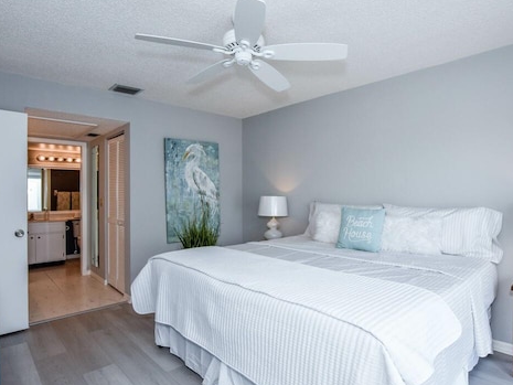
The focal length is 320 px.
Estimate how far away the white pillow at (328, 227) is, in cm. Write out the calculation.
Edges: (326, 210), (326, 242)
Real size ≈ 35.2 cm
Size in pixels = 242 − 210 = 32 px
Depth = focal length × real size ÷ size in pixels = 320 × 35.2 ÷ 32 = 352.0 cm
